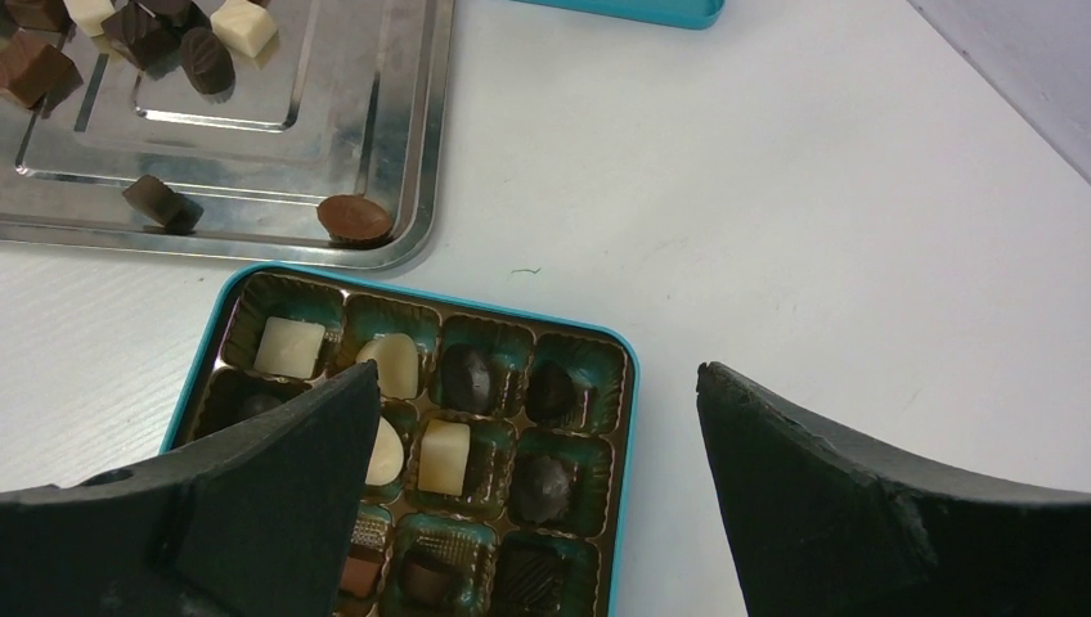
[INFO] width (the round brown disc @ 354,217): 0.025m
[INFO] the round brown disc @ 354,217 longest dimension: 0.036m
[INFO] the teal box @ 498,543 depth estimate: 0.248m
[INFO] the chocolate @ 206,57 depth: 0.309m
